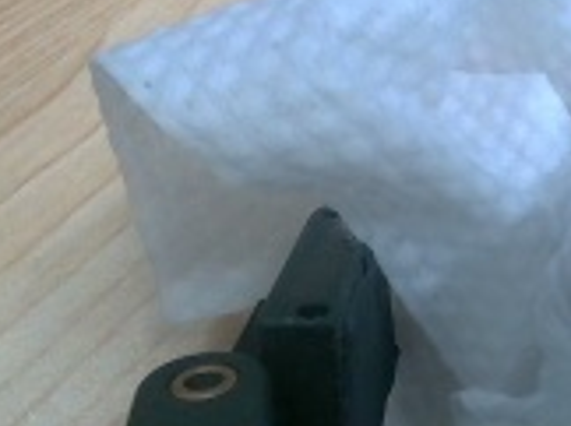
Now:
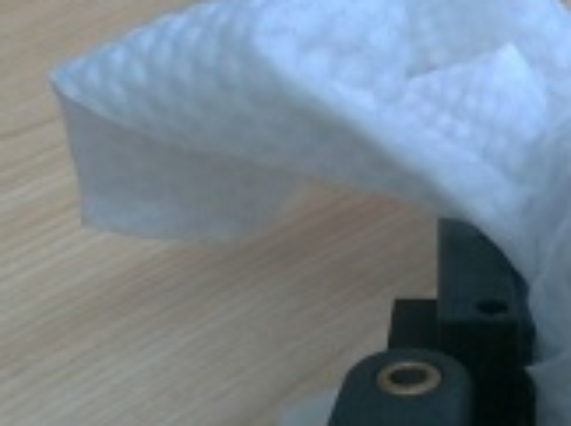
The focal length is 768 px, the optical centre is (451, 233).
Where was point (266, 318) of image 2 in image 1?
out of view
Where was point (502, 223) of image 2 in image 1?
moved
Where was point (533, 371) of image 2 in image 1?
moved
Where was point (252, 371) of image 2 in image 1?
out of view
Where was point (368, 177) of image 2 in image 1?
moved
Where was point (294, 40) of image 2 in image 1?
moved
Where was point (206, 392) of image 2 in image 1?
out of view
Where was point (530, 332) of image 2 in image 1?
on the gripper
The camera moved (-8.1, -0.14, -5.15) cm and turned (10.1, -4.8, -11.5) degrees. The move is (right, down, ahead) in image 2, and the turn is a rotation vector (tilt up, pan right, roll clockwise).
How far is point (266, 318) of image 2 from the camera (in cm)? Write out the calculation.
Same point in image 1: out of view, so can't triangulate
Estimated depth: about 16.0 cm
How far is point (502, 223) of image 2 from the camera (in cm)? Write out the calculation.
Same point in image 1: it moved, so can't triangulate
Estimated depth: about 9.3 cm
